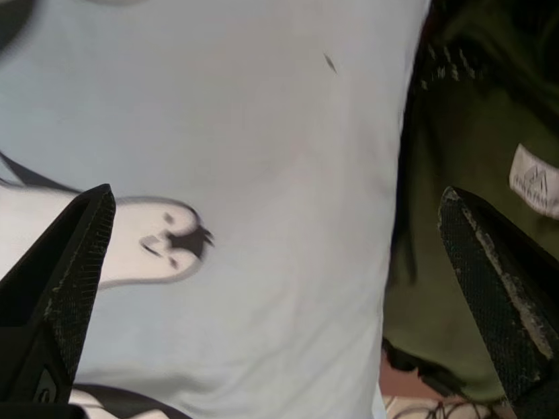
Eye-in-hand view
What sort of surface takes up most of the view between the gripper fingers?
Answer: Most of the view is a pale, bluish-grey fabric surface, like a bed sheet.
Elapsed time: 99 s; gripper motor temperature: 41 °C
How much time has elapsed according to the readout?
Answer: 99 seconds
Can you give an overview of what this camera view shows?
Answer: The camera looks down at a pale bluish fabric printed with black and white cartoon animals. Dark green fabric with a small whitish label lies along the right side. Two dark gripper fingers reach into the view from the left and right edges.
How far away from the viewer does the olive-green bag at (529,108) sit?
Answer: 35.3 centimetres
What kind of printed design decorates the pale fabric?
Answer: It has cartoon animal figures in black and white that look like penguins.
